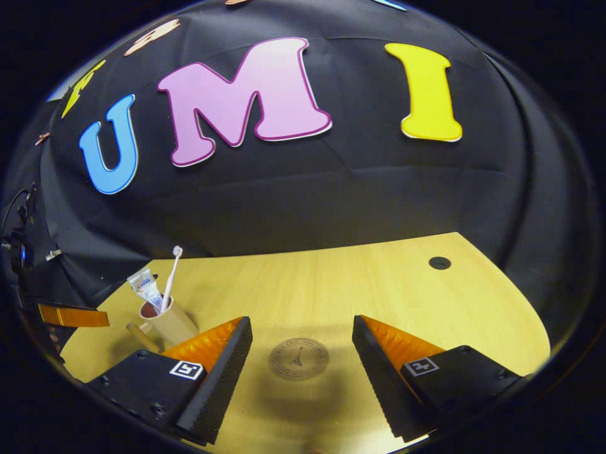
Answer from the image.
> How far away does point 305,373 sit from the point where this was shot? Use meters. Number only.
0.204
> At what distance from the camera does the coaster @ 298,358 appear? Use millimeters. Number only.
233
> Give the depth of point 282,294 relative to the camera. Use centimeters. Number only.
38.5
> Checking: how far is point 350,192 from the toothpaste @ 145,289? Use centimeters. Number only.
46.0
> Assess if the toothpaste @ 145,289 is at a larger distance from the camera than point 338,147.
No
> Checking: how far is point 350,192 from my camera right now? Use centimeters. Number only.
43.5
